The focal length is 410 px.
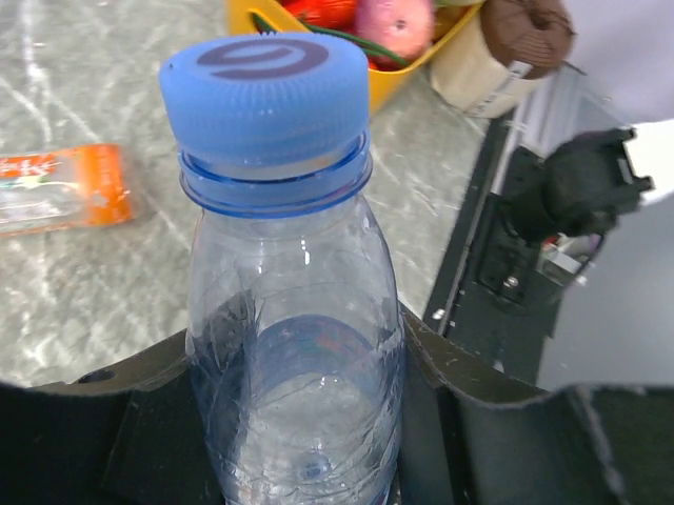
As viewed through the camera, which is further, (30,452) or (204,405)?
(204,405)

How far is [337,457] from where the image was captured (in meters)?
0.083

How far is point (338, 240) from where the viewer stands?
0.236 feet

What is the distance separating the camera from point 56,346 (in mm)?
321

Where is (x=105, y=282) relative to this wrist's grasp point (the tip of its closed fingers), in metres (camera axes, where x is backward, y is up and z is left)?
(-0.195, -0.005, 0.187)

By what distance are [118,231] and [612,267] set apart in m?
0.566

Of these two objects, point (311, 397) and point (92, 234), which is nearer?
point (311, 397)

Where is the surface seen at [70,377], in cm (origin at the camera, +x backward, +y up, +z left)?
(-31.8, -9.5, 20.7)

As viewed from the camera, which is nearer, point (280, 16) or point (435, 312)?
point (280, 16)

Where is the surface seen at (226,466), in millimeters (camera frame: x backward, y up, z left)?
(-87, -45, 23)

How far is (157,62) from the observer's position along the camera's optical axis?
412 mm

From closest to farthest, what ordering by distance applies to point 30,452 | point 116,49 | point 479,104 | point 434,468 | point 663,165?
point 30,452 < point 434,468 < point 663,165 < point 116,49 < point 479,104

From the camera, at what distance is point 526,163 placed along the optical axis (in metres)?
0.518

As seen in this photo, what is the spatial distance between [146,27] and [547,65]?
41.8 cm

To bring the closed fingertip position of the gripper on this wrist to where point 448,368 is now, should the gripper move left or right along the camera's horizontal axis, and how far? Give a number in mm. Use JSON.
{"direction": "right", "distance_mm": 28}

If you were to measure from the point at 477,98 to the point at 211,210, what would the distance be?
49.1 centimetres

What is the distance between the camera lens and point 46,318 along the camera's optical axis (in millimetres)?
324

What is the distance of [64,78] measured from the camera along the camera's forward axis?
1.246 feet

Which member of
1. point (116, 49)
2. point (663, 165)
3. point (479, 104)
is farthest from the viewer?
point (479, 104)

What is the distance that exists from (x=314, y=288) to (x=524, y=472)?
0.142 ft

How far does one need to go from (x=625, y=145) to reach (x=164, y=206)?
402mm

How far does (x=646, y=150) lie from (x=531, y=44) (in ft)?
0.538

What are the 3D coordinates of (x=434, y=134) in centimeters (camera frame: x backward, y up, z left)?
(-49.6, 14.6, -11.9)

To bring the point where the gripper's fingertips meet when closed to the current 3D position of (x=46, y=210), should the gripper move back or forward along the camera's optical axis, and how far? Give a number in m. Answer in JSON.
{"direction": "forward", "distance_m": 0.151}

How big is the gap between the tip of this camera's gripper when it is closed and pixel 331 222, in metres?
0.085

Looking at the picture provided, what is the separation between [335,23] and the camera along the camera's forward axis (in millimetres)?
400

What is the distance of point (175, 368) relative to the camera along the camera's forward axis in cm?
8.1
